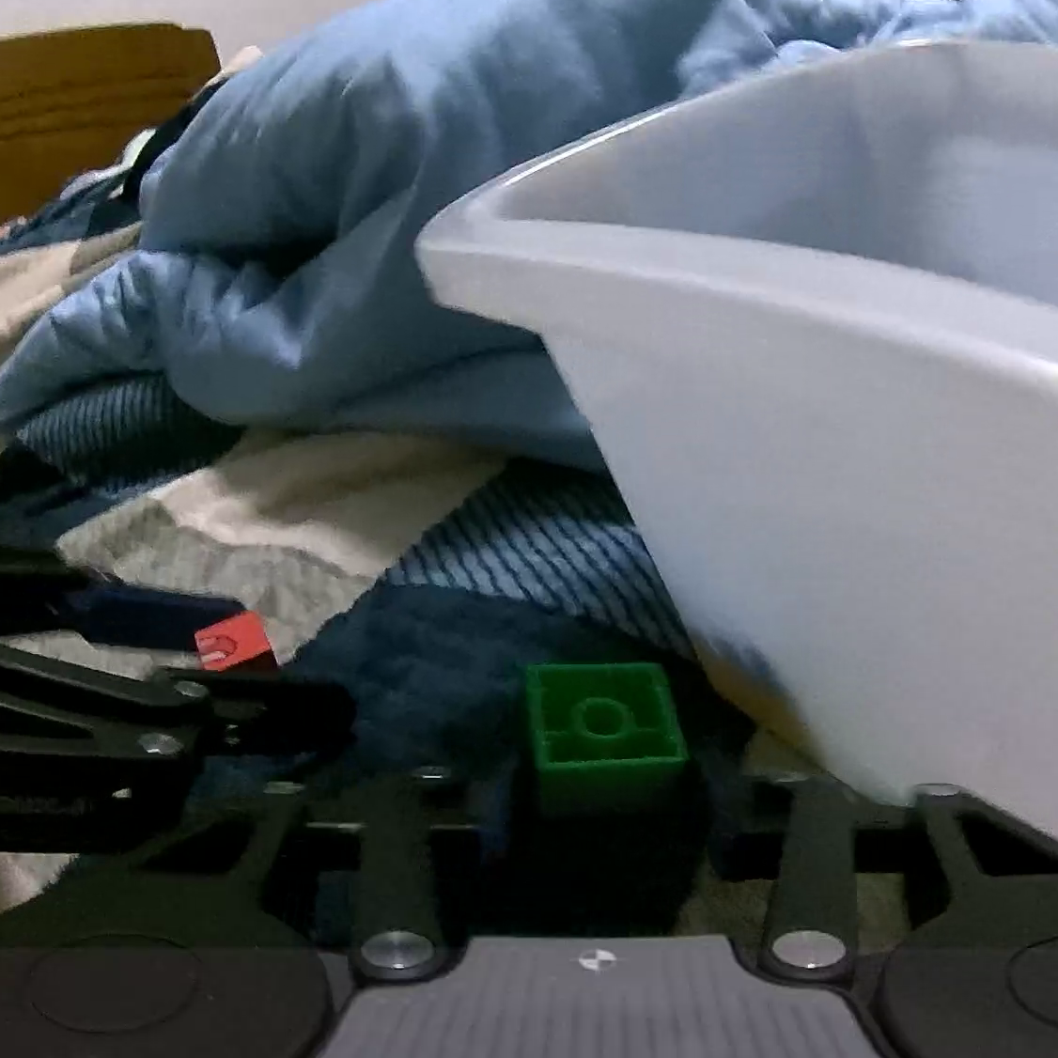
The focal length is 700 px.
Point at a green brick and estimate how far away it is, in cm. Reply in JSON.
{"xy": [608, 734], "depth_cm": 15.0}
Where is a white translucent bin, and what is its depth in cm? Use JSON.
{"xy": [946, 512], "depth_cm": 6.5}
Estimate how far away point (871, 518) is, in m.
0.078
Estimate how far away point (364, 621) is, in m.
0.206
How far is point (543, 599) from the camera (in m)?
0.207
